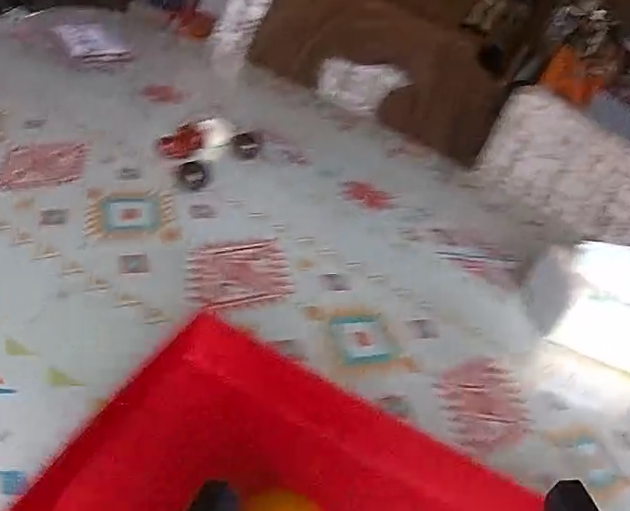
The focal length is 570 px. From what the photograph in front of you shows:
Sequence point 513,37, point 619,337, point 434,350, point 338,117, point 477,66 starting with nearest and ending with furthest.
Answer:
point 434,350 → point 619,337 → point 338,117 → point 477,66 → point 513,37

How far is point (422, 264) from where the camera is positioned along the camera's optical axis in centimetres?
48.0

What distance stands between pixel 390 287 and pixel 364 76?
22.76 inches

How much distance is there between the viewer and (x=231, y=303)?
352mm

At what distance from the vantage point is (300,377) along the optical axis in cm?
27.6

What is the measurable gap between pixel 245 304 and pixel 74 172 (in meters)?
0.180

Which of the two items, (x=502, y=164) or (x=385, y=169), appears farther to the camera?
(x=502, y=164)

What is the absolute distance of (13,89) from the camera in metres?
0.490

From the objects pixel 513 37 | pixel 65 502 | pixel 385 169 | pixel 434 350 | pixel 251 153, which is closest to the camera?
pixel 65 502

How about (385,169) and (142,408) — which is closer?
(142,408)

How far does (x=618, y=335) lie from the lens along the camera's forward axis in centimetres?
43.7

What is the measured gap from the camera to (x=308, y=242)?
0.443 metres

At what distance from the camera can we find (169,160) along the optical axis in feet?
1.546

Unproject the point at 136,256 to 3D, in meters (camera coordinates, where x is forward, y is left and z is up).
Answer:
(0.357, 0.115, 0.002)

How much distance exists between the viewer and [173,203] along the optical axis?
0.420 m

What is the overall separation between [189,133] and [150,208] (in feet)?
0.374

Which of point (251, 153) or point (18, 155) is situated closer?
point (18, 155)

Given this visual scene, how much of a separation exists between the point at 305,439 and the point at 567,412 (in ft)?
0.718

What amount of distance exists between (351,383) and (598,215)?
2.552 ft

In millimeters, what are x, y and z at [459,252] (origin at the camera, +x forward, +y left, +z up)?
(525, -135, 4)

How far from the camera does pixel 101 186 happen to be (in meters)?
0.405

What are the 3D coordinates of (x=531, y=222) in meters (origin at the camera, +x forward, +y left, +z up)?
(0.676, -0.267, 0.046)

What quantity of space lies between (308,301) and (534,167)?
0.679m
